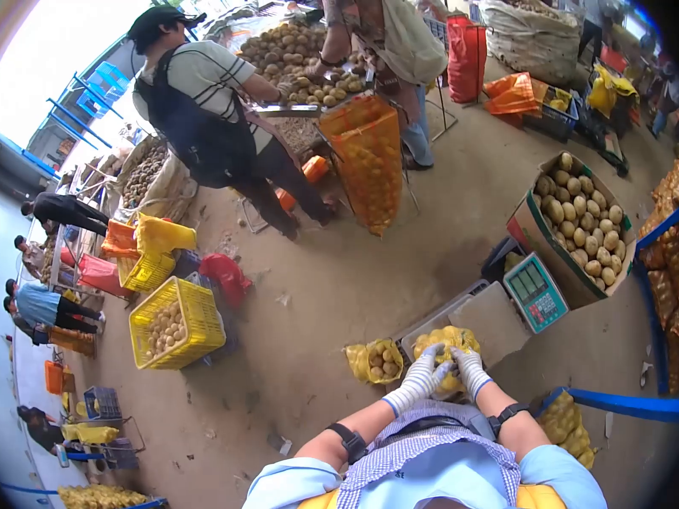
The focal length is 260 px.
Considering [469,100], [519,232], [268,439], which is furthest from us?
[469,100]

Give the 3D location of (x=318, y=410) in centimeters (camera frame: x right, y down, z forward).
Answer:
(-10.3, 83.2, 120.6)

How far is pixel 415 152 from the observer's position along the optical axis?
1.334 metres

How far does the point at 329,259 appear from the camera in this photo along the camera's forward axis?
1.465m

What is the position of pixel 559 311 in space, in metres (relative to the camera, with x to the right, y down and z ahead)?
(0.637, 0.157, 0.536)

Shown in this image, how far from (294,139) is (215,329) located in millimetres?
1434

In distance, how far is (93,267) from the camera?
59.90 inches

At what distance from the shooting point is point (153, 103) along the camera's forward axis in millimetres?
605

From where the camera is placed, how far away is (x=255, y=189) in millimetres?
1143

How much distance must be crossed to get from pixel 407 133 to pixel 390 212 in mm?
433

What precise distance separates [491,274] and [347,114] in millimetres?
1029

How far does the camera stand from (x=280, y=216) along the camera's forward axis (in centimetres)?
140.5

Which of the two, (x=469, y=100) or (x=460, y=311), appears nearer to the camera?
(x=460, y=311)

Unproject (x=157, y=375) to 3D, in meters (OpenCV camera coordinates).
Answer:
(-1.461, 0.974, 1.550)

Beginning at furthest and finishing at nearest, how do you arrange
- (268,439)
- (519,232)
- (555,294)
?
(268,439)
(519,232)
(555,294)

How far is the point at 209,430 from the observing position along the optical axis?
4.158ft

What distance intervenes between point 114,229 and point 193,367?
1155mm

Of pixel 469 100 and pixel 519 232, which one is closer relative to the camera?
pixel 519 232

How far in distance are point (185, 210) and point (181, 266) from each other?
752mm

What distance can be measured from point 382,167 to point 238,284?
1.076 metres

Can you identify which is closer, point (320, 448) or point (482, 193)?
point (320, 448)

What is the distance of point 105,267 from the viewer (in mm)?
1640

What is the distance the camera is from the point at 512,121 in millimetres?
1373
